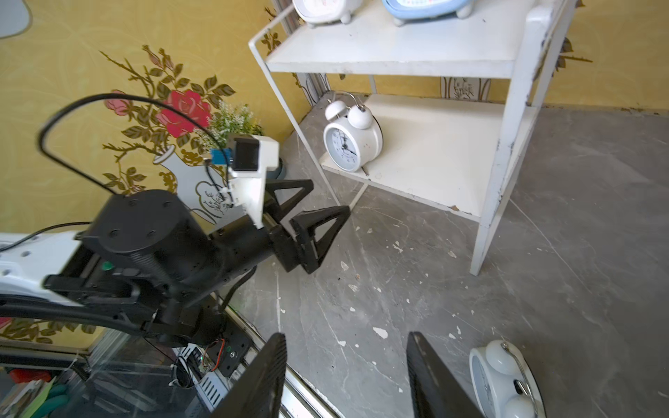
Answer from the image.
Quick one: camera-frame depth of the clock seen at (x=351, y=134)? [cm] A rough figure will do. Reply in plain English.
From the lens, the clock seen at (x=351, y=134) is about 32 centimetres away.
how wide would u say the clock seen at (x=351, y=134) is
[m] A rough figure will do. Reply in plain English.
A gripper closing on the clock seen at (x=351, y=134) needs an opening of about 0.08 metres.
